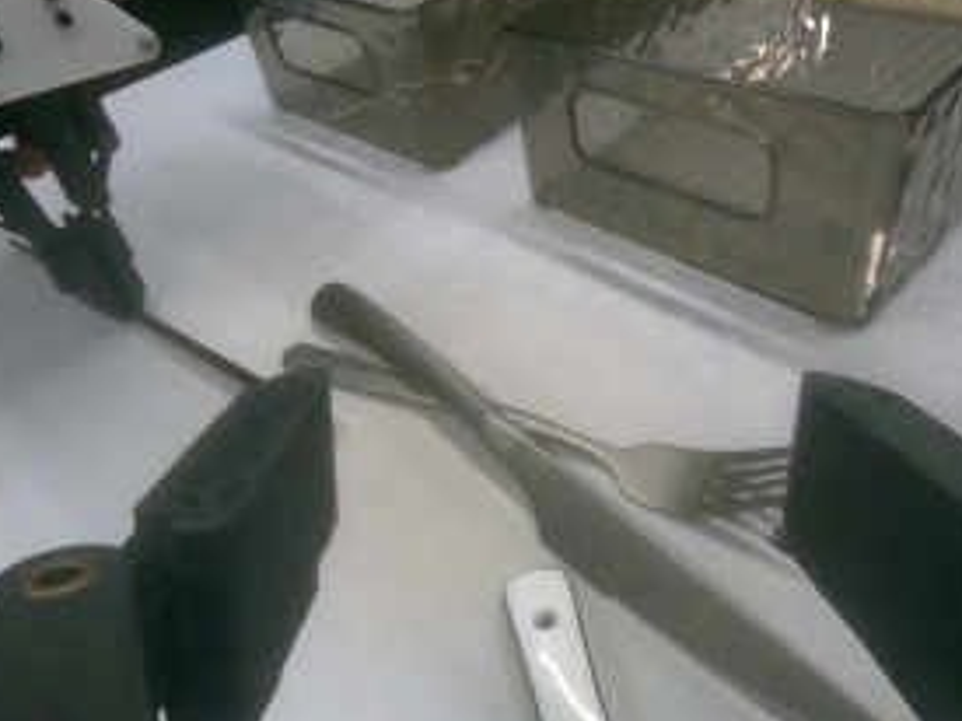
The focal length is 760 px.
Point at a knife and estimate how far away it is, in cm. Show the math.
Location: (592, 533)
Edges: (575, 568), (621, 511)
Size in pixels = sqrt((621 - 575)^2 + (568 - 511)^2) = 73 px
Actual size ≈ 2.0 cm
Distance = focal length * actual size / size in pixels = 760 * 2.0 / 73 = 20.8 cm
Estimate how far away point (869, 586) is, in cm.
8.6
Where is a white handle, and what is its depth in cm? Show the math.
Location: (557, 684)
Edges: (532, 692), (593, 674)
Size in pixels = sqrt((593 - 532)^2 + (692 - 674)^2) = 64 px
Actual size ≈ 1.4 cm
Distance = focal length * actual size / size in pixels = 760 * 1.4 / 64 = 16.6 cm
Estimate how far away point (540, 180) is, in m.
0.320
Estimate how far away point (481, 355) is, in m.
0.270
